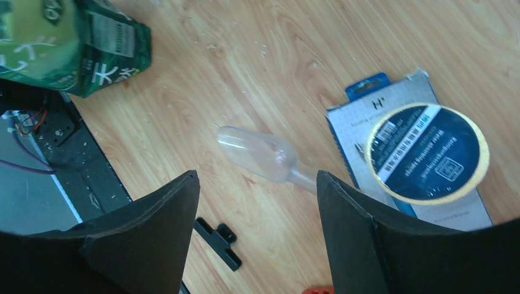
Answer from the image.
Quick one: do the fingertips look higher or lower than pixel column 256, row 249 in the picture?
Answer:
higher
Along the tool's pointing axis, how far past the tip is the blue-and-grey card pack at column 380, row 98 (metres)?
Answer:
0.15
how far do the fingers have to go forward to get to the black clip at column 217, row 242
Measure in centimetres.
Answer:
6
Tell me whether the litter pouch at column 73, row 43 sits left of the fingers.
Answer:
yes
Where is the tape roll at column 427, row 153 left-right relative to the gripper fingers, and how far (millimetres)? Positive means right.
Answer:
172
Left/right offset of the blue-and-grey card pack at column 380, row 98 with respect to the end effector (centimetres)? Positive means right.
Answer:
15
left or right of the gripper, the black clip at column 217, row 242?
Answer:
left
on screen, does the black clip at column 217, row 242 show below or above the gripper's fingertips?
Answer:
below
